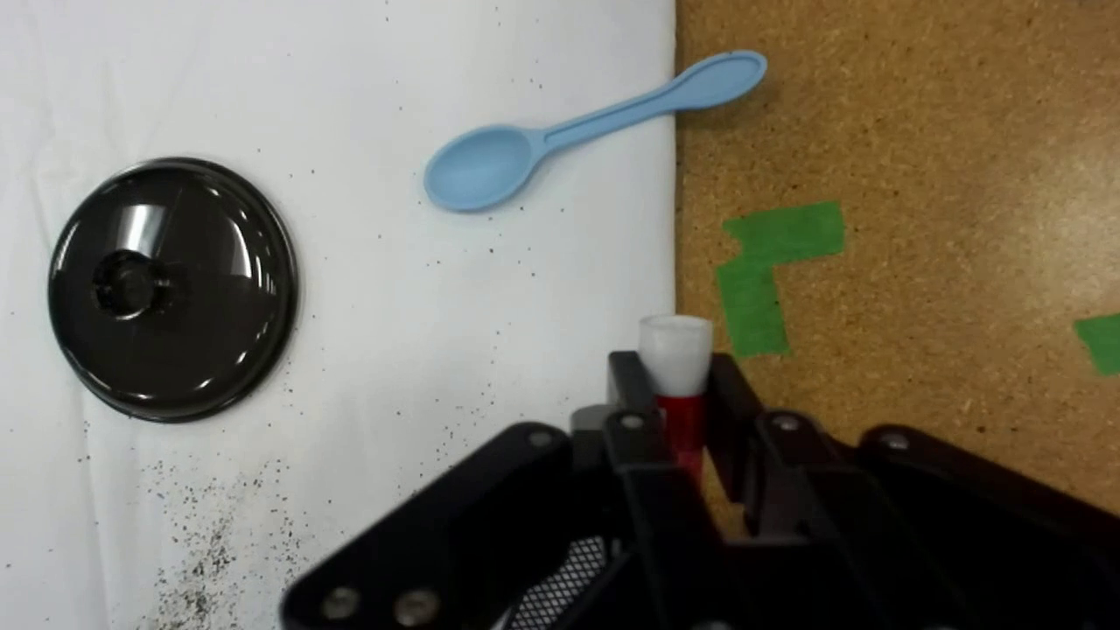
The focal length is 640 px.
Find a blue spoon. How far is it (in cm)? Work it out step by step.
Location: (484, 163)
Edges: (427, 191), (753, 51)
Apparent size = sqrt((753 - 427)^2 + (191 - 51)^2) = 355 px
Actual size ≈ 14.4 cm
Depth = focal length * actual size / apparent size = 640 * 14.4 / 355 = 26.0 cm
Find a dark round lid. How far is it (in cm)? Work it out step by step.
Location: (172, 287)
Edges: (116, 175), (230, 403)
Apparent size = sqrt((230 - 116)^2 + (403 - 175)^2) = 255 px
Actual size ≈ 11.8 cm
Depth = focal length * actual size / apparent size = 640 * 11.8 / 255 = 29.6 cm
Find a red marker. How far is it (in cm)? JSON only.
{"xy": [675, 335], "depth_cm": 15.7}
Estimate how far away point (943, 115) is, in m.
0.26
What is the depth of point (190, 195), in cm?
29.0
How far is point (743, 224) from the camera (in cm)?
27.0
